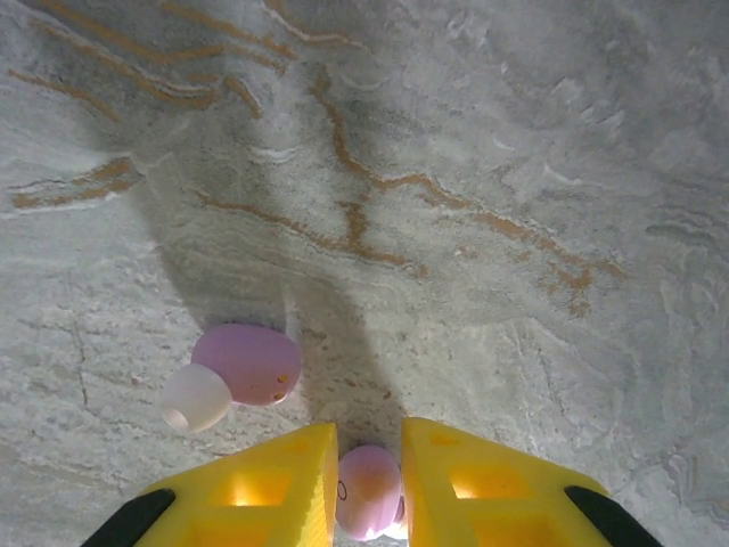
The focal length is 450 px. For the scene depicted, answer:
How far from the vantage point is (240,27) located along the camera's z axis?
7.6 centimetres

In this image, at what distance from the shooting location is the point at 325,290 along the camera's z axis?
0.094 meters

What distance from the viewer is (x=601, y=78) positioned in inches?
3.31

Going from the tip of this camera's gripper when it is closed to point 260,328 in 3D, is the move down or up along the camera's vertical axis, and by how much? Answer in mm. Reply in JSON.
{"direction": "up", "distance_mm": 24}

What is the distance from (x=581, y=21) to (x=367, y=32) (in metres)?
0.039

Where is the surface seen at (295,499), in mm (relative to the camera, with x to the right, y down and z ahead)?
(-10, 31, 62)

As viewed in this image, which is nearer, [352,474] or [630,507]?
[352,474]

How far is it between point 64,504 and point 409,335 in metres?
0.092

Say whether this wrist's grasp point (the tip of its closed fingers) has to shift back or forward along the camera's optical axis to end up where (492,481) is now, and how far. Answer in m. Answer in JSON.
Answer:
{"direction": "back", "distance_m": 0.022}

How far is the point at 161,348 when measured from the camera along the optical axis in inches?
3.72

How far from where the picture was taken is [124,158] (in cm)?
8.1

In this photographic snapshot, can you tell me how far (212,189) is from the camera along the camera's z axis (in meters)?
0.085

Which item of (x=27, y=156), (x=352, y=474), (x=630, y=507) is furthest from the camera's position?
(x=630, y=507)

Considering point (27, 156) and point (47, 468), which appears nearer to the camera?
point (27, 156)

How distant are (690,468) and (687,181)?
0.264 ft

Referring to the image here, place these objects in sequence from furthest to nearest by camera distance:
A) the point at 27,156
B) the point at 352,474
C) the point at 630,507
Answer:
1. the point at 630,507
2. the point at 352,474
3. the point at 27,156

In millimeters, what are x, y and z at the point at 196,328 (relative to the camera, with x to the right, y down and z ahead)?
(-36, 12, 94)

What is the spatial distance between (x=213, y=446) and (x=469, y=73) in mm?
98

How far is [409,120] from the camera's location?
8.4cm

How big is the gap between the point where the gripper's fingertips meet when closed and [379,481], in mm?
13

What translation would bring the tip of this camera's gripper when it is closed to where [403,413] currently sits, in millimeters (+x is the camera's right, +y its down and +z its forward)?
(8, -2, 12)

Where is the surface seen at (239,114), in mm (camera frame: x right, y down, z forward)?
(-23, -29, 81)

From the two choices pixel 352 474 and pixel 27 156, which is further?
pixel 352 474

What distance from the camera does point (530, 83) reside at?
8.3cm

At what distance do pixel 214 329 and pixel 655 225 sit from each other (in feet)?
0.313

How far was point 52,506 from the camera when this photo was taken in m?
0.106

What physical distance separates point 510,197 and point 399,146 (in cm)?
2.5
